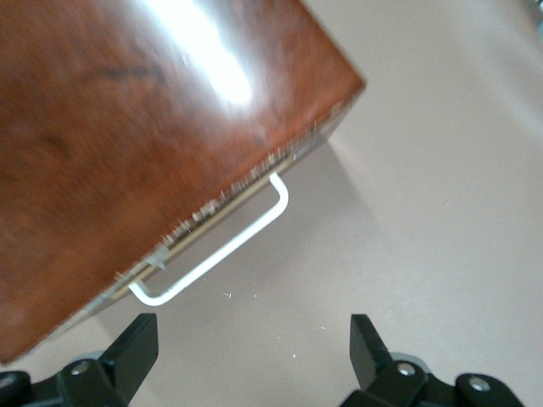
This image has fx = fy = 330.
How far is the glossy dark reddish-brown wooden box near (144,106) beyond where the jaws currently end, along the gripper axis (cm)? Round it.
Around 9 cm
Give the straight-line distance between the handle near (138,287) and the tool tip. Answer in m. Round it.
Around 0.17 m
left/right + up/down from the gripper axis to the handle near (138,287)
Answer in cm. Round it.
Left: 11 cm; down: 2 cm
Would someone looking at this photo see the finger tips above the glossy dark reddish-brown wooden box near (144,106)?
No
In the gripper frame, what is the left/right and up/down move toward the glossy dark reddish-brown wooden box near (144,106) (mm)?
Left: 85 mm; up: 129 mm
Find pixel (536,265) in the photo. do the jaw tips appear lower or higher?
Lower
